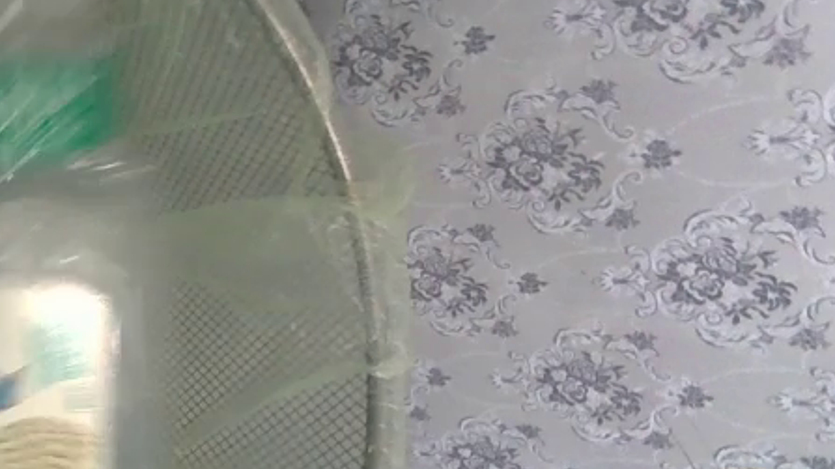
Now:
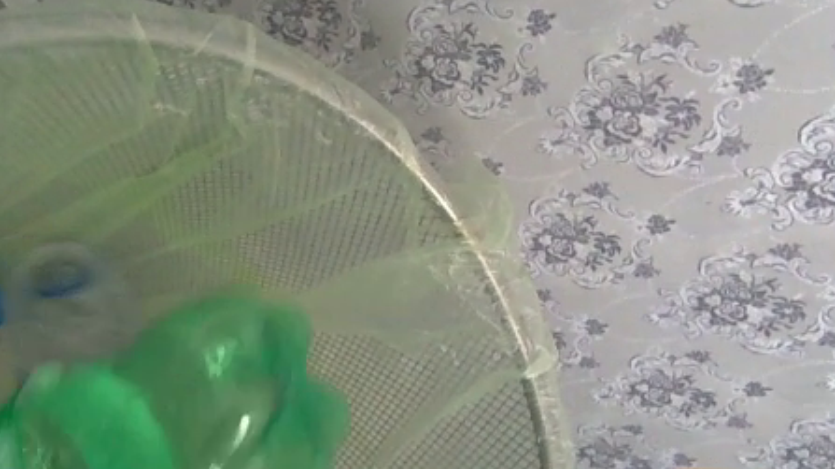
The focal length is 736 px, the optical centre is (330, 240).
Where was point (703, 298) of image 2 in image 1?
[550, 370]
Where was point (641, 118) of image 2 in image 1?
[545, 168]
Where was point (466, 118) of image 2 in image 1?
[373, 122]
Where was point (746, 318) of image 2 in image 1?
[584, 401]
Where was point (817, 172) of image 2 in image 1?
[691, 266]
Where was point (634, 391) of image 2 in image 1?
[455, 454]
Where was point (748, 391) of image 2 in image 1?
out of view
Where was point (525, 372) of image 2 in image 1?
[375, 369]
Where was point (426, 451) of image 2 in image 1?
[240, 438]
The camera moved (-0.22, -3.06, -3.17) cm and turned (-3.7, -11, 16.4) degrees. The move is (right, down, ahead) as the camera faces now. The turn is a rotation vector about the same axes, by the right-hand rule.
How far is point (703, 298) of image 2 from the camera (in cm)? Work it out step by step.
In image 1: (550, 370)
Lens distortion: small
Corrected for the turn = (550, 370) rotated by (3.7, 11, -16.4) degrees = (736, 237)
Parallax in y = 237 - 298 = -61 px
Pixels from centre = 237 - 240 = -3 px
Depth = (focal length × move down - pixels from centre × move ahead) / parallax = (736 × (-3.06) - (-3) × (-3.17)) / (-61) = (-2252.16 - 9.51) / (-61) = -2261.67 / (-61) = 37.1 cm
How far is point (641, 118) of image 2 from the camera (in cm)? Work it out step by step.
In image 1: (545, 168)
Lens distortion: small
Corrected for the turn = (545, 168) rotated by (3.7, 11, -16.4) degrees = (671, 28)
Parallax in y = 28 - 118 = -90 px
Pixels from centre = 28 - 240 = -212 px
Depth = (focal length × move down - pixels from centre × move ahead) / parallax = (736 × (-3.06) - (-212) × (-3.17)) / (-90) = (-2252.16 - 672.04) / (-90) = -2924.2 / (-90) = 32.5 cm
